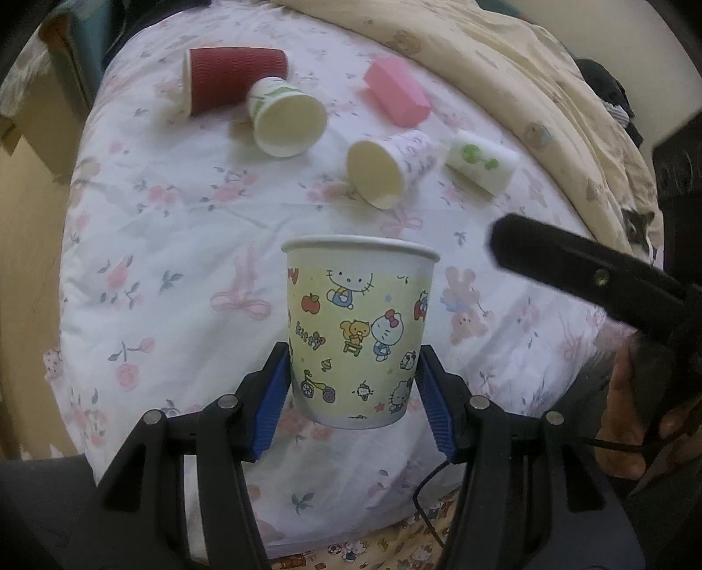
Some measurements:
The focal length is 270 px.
If both were identical tools, which would look larger to this wrist camera, the yellow cartoon-print paper cup at pixel 356,293 or the red cup at pixel 218,76?
the yellow cartoon-print paper cup
Cropping in from just one edge, from which edge, bottom or top, would the red cup at pixel 218,76 survive longer than the yellow cartoon-print paper cup at pixel 356,293?
bottom
Which of the red cup at pixel 218,76 or the patterned cup at pixel 384,167 would a right-to-left scan of the image pass over second?
the red cup
To stack the red cup at pixel 218,76 on top of the yellow cartoon-print paper cup at pixel 356,293, which way across the picture must the red cup at pixel 218,76 be moved, right or left?
right
Suppose the patterned cup at pixel 384,167 and the yellow cartoon-print paper cup at pixel 356,293 traded spots. Would the patterned cup at pixel 384,167 then be nearer the camera than the yellow cartoon-print paper cup at pixel 356,293?
yes
